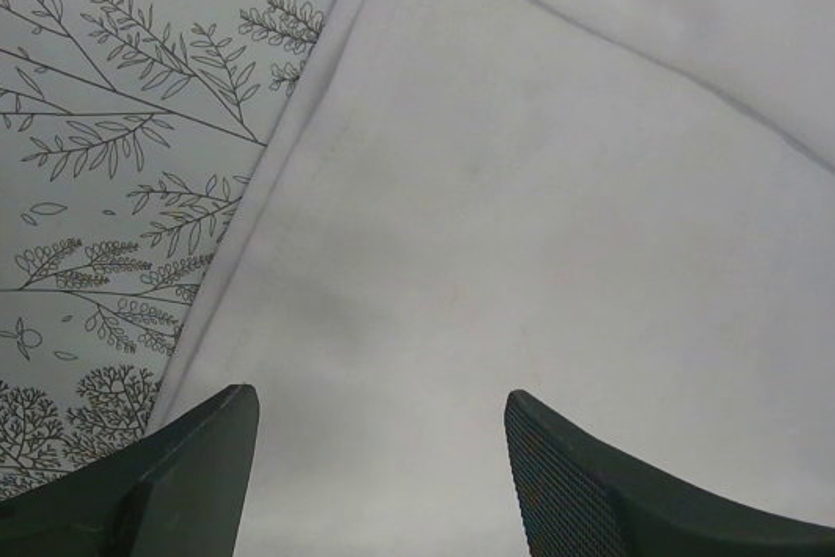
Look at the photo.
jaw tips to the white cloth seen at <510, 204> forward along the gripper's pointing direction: 79 mm
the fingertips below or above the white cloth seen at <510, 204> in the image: below
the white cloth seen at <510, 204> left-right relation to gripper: right
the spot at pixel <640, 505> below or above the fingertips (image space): below
